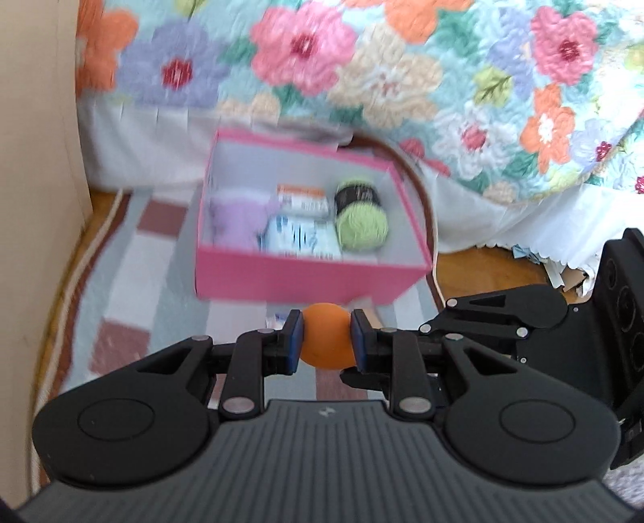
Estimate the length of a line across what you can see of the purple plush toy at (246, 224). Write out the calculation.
Real span ≈ 7.7 cm
Edges: (212, 221), (267, 226)
Span in pixels = √((267 - 212)² + (226 - 221)²) = 55 px
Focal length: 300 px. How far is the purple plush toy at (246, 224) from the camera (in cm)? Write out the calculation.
Depth = focal length × real span / span in pixels = 300 × 7.7 / 55 = 42.0 cm
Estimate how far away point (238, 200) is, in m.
0.454
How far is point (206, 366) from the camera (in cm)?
8.4
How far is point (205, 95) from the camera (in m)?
0.367
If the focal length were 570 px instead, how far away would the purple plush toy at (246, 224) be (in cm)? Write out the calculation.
Depth = focal length × real span / span in pixels = 570 × 7.7 / 55 = 79.8 cm
